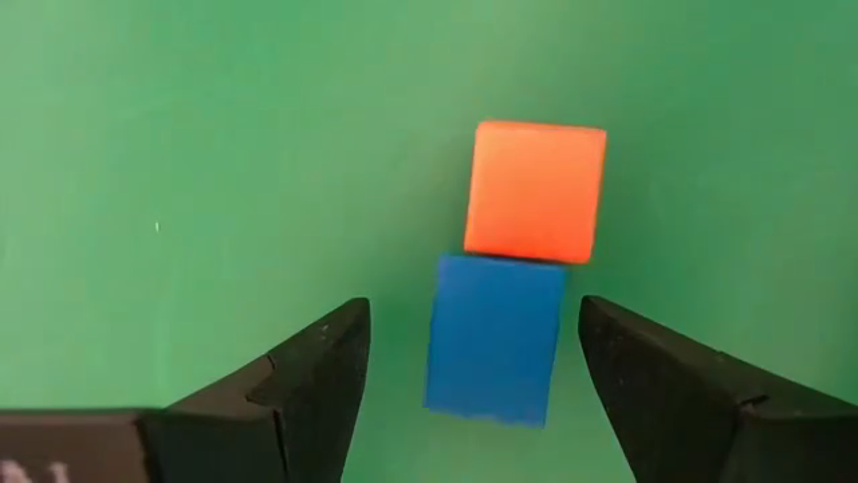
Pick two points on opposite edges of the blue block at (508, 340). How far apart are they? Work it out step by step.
Real size ≈ 3.1 cm
Edge pixels: (430, 330), (555, 347)
Size in the image = √((555 - 430)² + (347 - 330)²) = 126 px
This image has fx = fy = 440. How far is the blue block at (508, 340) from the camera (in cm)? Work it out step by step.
Distance = focal length · real size / size in the image = 440 · 3.1 / 126 = 10.8 cm
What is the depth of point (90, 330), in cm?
12.7
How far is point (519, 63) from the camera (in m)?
0.111
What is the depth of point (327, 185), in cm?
11.7
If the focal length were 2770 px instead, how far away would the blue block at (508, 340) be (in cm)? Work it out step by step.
Distance = focal length · real size / size in the image = 2770 · 3.1 / 126 = 68.2 cm
